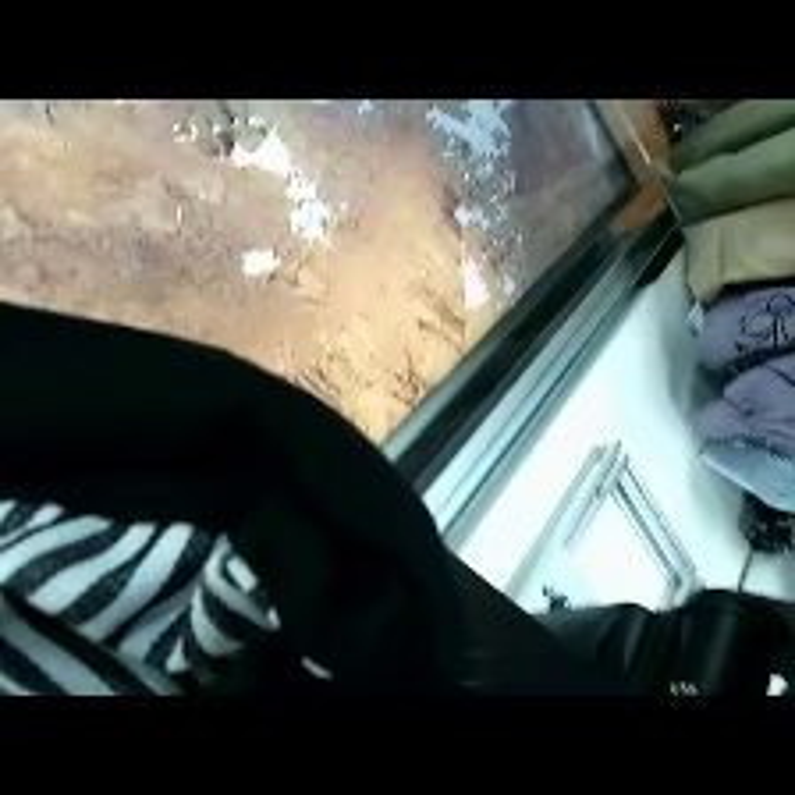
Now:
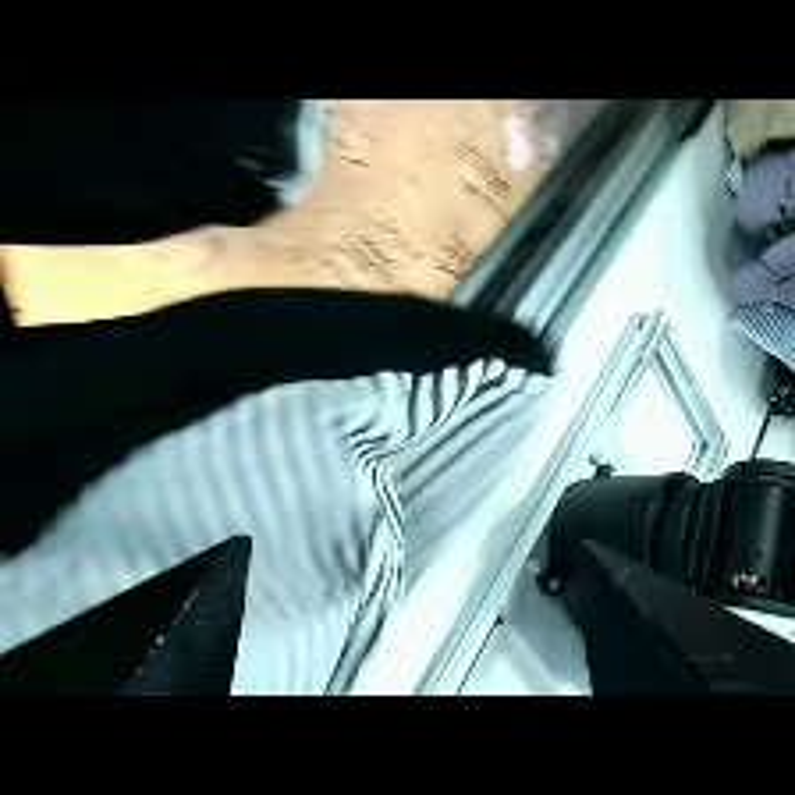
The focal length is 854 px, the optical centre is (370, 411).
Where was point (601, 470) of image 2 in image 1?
[555, 602]
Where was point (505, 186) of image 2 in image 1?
[461, 323]
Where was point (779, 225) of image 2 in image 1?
[739, 361]
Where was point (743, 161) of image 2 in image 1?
[704, 304]
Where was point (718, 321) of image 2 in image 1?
[687, 455]
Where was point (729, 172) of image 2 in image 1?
[690, 313]
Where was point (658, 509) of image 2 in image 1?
[603, 634]
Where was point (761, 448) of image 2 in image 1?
[745, 584]
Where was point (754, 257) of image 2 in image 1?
[718, 392]
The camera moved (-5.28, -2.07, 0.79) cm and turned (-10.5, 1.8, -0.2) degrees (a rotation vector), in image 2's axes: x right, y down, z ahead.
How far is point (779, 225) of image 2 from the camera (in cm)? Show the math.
In image 1: (739, 361)
Lens distortion: small
With the camera's turn undone = (739, 361) rotated by (10.5, -1.8, 0.2) degrees = (718, 203)
Shift in x = 718 − 779 = -61 px
Pixels from centre = 718 − 370 = 348 px
Depth = (focal length × move right − pixels from centre × move ahead) / shift = (854 × (-5.28) − 348 × 0.79) / (-61) = (-4509.12 − 274.92) / (-61) = -4784.04 / (-61) = 78.4 cm
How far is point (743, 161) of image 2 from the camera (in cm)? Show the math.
In image 1: (704, 304)
Lens distortion: small
With the camera's turn undone = (704, 304) rotated by (10.5, -1.8, 0.2) degrees = (687, 143)
Shift in x = 687 − 743 = -56 px
Pixels from centre = 687 − 370 = 317 px
Depth = (focal length × move right − pixels from centre × move ahead) / shift = (854 × (-5.28) − 317 × 0.79) / (-56) = (-4509.12 − 250.43) / (-56) = -4759.55 / (-56) = 85.0 cm
